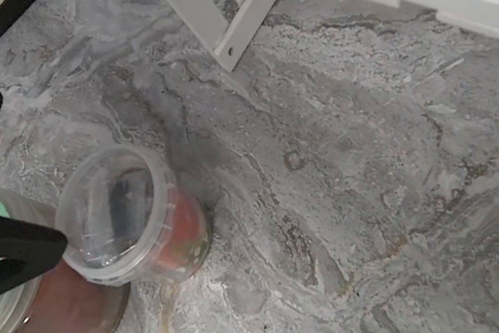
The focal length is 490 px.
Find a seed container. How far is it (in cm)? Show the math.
Position in the image: (121, 214)
Edges: (124, 144), (138, 279)
Apparent span = sqrt((138 - 124)**2 + (279 - 144)**2) = 136 px
True span ~ 6.8 cm
Distance from the camera = focal length * true span / apparent span = 490 * 6.8 / 136 = 24.5 cm
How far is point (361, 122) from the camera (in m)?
0.287
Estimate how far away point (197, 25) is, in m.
0.333
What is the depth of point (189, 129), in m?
0.333
